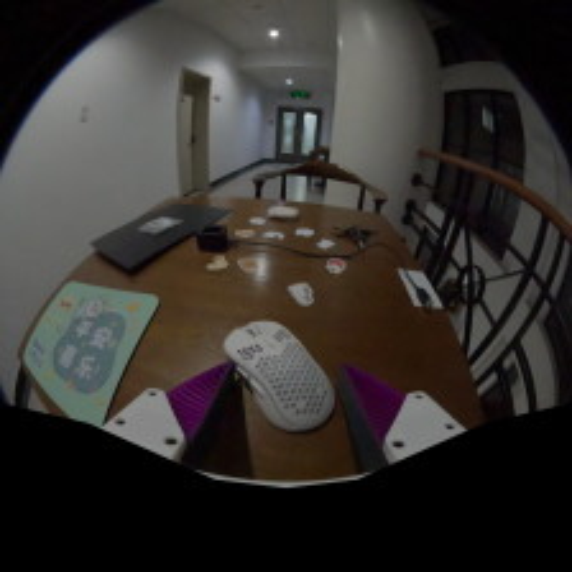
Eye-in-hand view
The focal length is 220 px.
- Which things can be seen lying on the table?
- A computer mouse, a green mat, a flat dark item, a small black box, a cable, several stickers, a small white object and a white card are on the table.
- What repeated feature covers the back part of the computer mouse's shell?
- Holes
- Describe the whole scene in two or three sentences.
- A gripper with purple-lined fingers reaches over a brown wooden table holding a computer mouse, a mat, a flat dark item, stickers and a cable. A wooden chair stands at the far end, with a metal railing on the right. Beyond it, a white-walled corridor leads to a set of double doors.
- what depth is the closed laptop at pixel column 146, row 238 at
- 390 mm
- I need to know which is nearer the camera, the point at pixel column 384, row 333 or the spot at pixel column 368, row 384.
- the spot at pixel column 368, row 384
